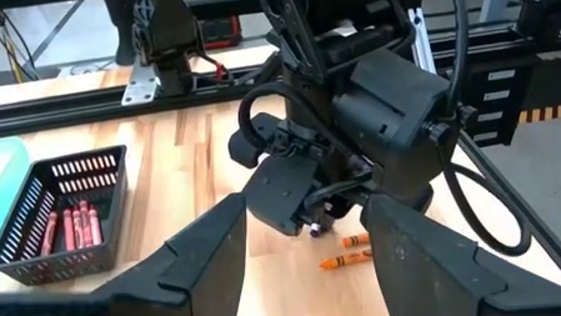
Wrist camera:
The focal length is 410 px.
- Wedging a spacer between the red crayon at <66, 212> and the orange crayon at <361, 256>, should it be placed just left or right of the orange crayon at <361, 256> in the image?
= left
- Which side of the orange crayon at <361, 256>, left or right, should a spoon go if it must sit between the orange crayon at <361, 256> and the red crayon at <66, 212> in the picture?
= left
